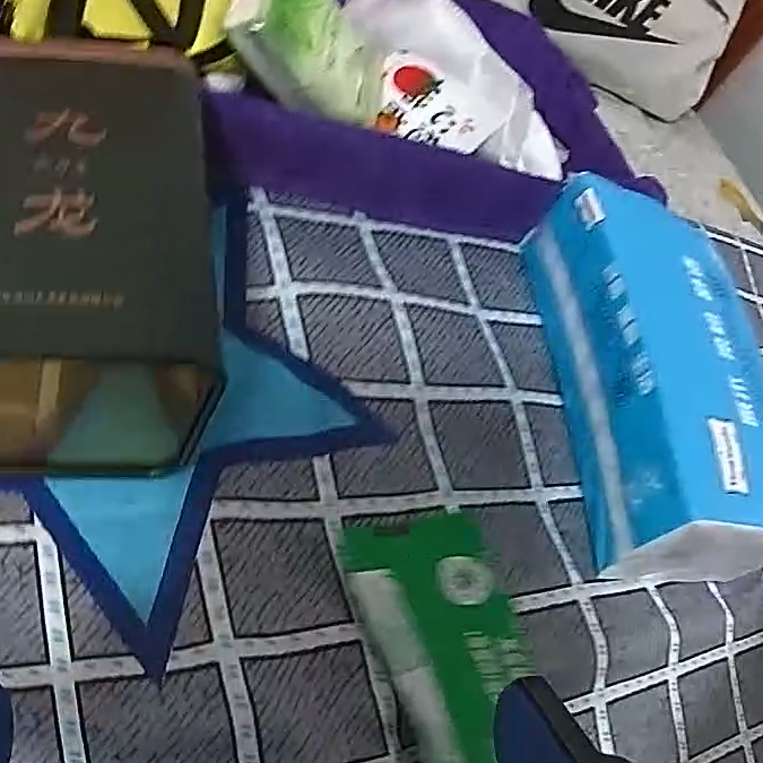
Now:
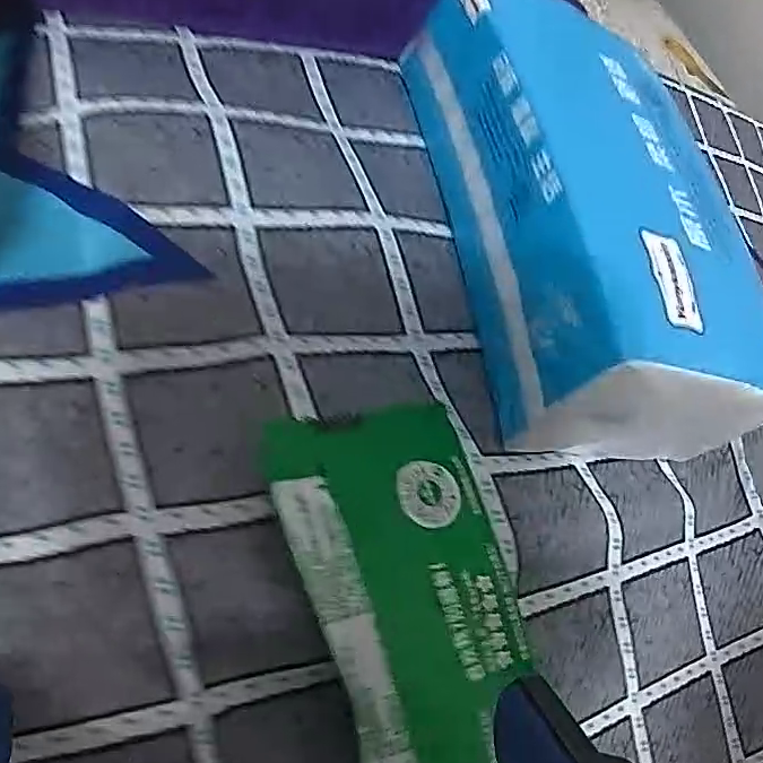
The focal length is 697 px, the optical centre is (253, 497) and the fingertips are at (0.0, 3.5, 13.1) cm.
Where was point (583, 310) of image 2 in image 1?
[664, 481]
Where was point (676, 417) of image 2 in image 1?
[725, 555]
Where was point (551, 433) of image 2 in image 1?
[633, 566]
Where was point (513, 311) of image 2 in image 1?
[610, 472]
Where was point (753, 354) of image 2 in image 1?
out of view
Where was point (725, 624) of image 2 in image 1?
[755, 709]
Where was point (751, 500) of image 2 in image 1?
out of view
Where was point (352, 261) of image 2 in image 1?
[494, 429]
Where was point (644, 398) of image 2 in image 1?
[703, 544]
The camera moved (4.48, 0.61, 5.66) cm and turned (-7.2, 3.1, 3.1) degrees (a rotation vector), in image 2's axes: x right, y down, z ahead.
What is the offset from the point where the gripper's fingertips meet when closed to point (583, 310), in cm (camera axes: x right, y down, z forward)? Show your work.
Same point in image 1: (664, 481)
Lens distortion: too large to triangulate
Estimated depth ≈ 14.3 cm
Right of the camera ≈ 7.6 cm
Down from the camera ≈ -4.3 cm
Offset = (right, down, depth) − fingertips = (7.6, -4.3, 14.3) − (0.0, 3.5, 13.1) = (7.6, -7.8, 1.2) cm
Between the fingers? no
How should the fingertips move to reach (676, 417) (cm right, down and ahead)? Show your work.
Same point in image 1: (725, 555)
Lens distortion: too large to triangulate
Estimated depth ≈ 16.4 cm
Right of the camera ≈ 11.6 cm
Down from the camera ≈ -2.2 cm
Offset = (right, down, depth) − fingertips = (11.6, -2.2, 16.4) − (0.0, 3.5, 13.1) = (11.6, -5.7, 3.3) cm
Between the fingers? no
